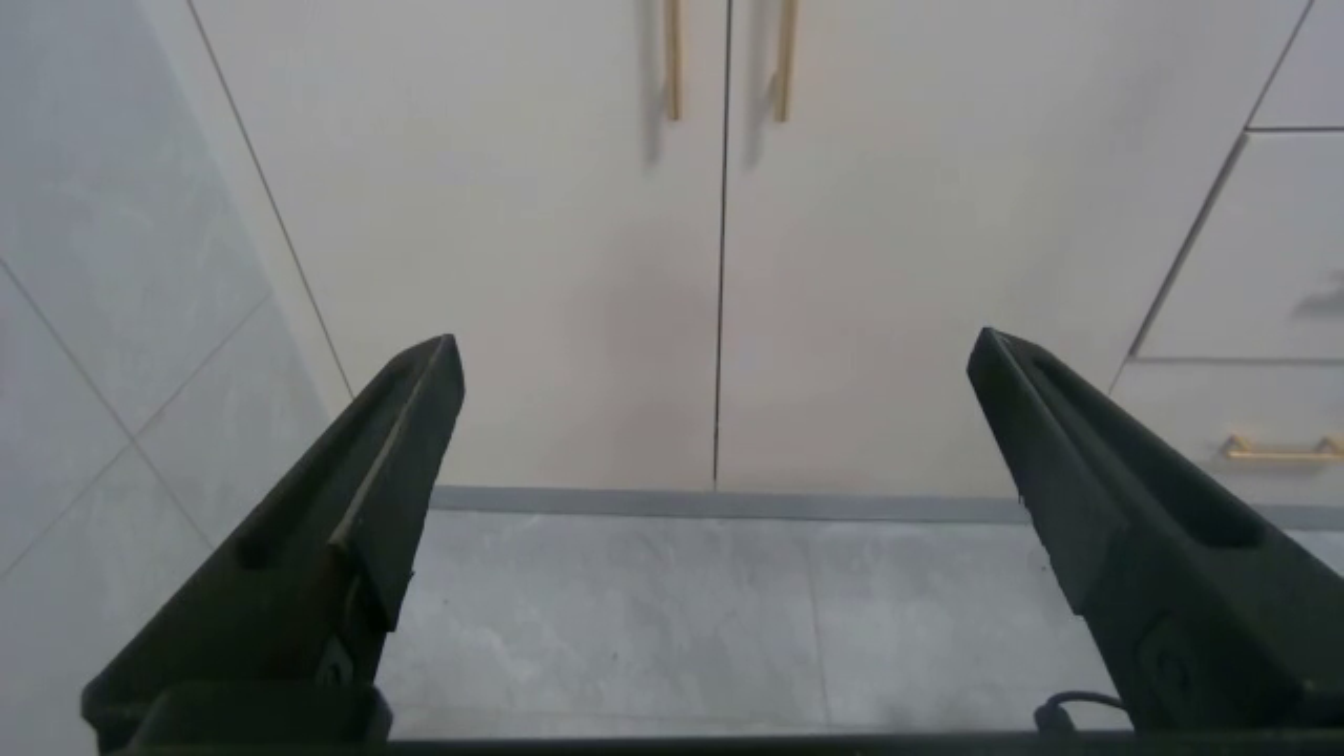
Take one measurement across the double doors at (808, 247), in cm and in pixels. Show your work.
Actual size: about 80.4 cm
Edge pixels: (295, 247), (1179, 247)
Size in the image = 1179 - 295 = 884 px
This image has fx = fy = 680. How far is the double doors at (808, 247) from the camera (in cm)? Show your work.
Depth = focal length * actual size / size in the image = 680 * 80.4 / 884 = 61.8 cm
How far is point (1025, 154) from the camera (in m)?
0.551
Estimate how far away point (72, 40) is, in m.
0.428
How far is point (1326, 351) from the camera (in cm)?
68.2
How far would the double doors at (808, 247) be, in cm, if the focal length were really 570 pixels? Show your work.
Depth = focal length * actual size / size in the image = 570 * 80.4 / 884 = 51.8 cm
